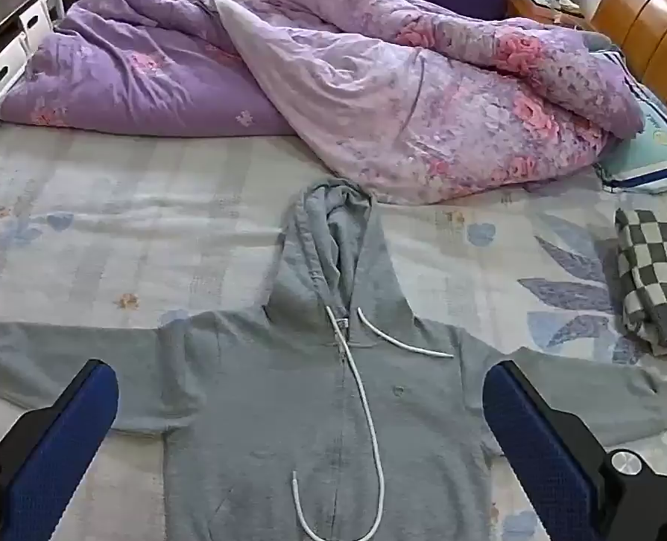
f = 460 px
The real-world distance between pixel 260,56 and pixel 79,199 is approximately 0.524 m.
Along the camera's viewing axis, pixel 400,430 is 0.614 m out.
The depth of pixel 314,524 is 0.524 m.
